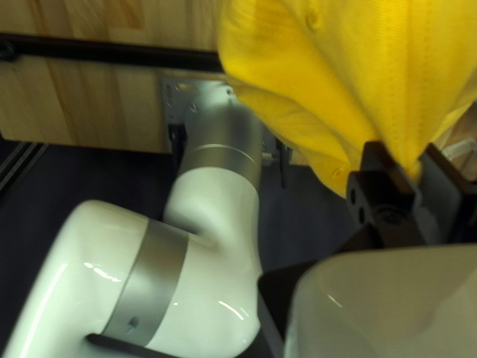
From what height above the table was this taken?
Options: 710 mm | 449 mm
449 mm
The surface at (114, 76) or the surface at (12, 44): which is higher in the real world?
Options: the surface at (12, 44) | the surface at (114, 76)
the surface at (12, 44)
